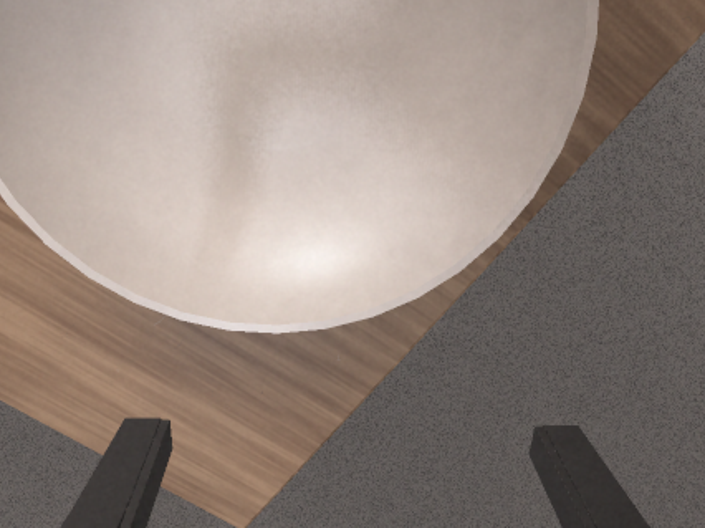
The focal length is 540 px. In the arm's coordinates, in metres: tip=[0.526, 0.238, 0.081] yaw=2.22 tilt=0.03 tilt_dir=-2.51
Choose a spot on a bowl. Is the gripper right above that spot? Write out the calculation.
Bowl: pixel (263, 83)
Going straight down, the gripper lands at: (341, 291)
Offset right in the image: about -0.029 m
Offset up in the image: about 0.079 m
Image right, in the arm's axes = (cos(yaw), sin(yaw)) = (cos(2.22), sin(2.22)) = (-0.605, 0.797)
Image up, in the arm's axes = (-sin(yaw), cos(yaw)) = (-0.797, -0.605)
Move = offset right * image right + offset up * image up = -0.029 * (-0.605, 0.797) + 0.079 * (-0.797, -0.605) = (-0.045, -0.071) m
Goal = tip + move = (0.526, 0.238) + (-0.045, -0.071) = (0.481, 0.167) m
Distance to move = sqrt((-0.045)^2 + (-0.071)^2) = 0.084 m
Lined up (within 0.02 m)? 0.084 >= 0.02, so no
